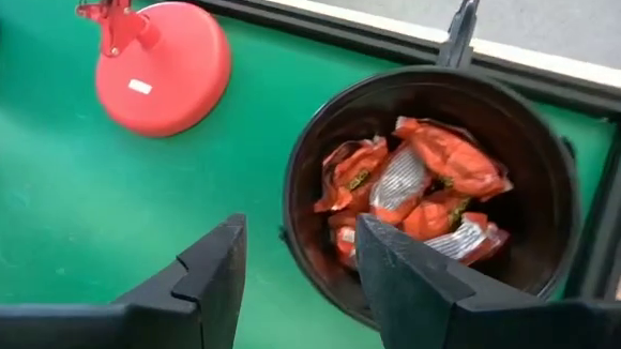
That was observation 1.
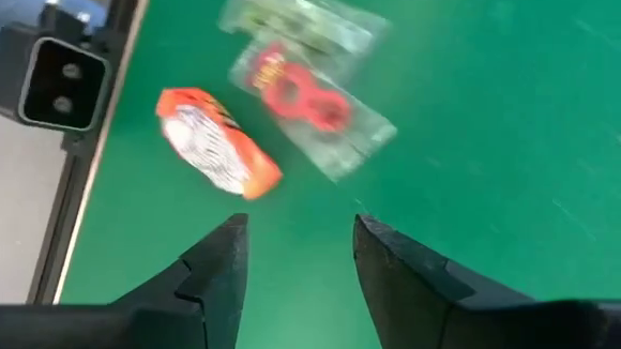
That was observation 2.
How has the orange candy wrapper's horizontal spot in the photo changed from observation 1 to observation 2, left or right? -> left
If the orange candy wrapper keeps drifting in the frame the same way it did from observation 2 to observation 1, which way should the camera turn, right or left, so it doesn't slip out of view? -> right
